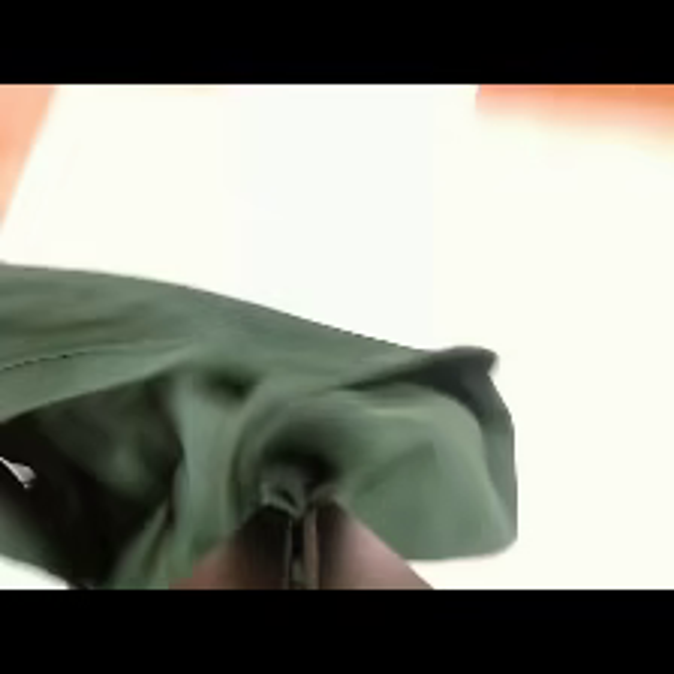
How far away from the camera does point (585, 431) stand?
48.8 cm

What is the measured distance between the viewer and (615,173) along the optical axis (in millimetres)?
524

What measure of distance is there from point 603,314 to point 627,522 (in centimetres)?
14.6

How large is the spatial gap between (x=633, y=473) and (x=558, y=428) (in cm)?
5.6

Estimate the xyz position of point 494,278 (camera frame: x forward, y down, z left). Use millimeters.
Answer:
(538, -75, -158)

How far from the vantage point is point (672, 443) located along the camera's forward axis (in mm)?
464

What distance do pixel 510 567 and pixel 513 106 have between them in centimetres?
37.8

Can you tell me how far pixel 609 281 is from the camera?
498mm

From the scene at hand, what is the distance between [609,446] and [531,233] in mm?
171

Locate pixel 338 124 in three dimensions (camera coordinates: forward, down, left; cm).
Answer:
(62.4, -22.6, -4.1)

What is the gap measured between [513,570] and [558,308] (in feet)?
0.632

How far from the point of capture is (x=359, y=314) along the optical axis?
0.570 m

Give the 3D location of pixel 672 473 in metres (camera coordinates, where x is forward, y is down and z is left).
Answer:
(0.461, 0.066, -0.253)

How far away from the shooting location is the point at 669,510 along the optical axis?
45.8cm

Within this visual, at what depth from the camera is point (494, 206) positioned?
547 mm

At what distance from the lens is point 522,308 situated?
0.524m

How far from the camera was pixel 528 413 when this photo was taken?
0.505 meters

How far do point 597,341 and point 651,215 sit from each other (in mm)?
103
